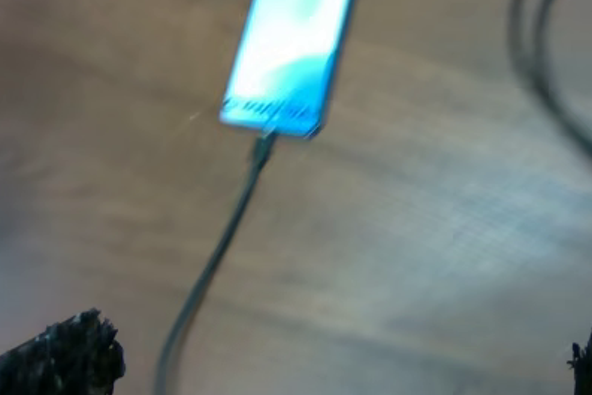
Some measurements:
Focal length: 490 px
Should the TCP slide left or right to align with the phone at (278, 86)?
left
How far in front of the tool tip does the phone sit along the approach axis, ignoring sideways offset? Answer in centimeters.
25.9
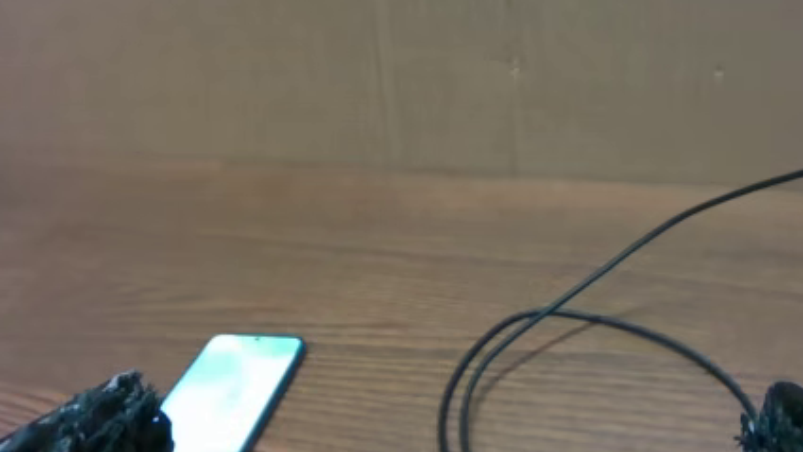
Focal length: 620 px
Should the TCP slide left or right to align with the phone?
left
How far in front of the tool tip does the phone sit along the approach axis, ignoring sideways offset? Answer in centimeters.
23.2
